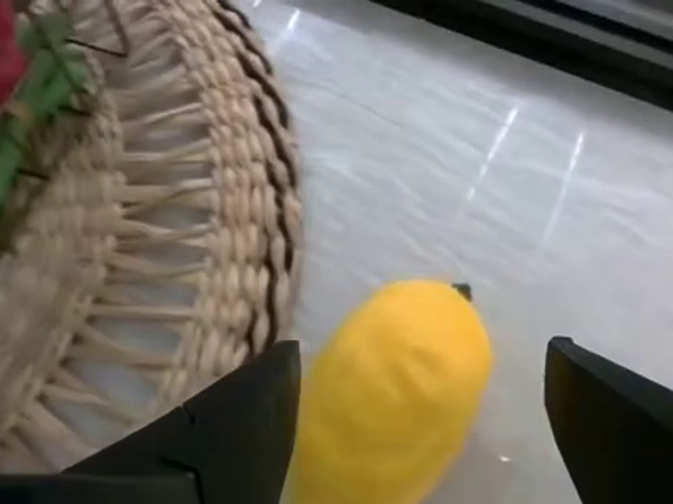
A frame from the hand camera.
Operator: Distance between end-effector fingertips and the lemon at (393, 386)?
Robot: about 1.2cm
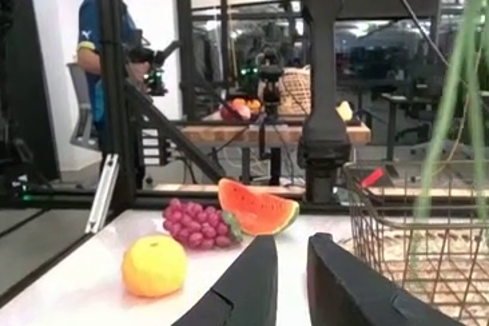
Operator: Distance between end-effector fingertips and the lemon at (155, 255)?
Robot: about 39.8cm
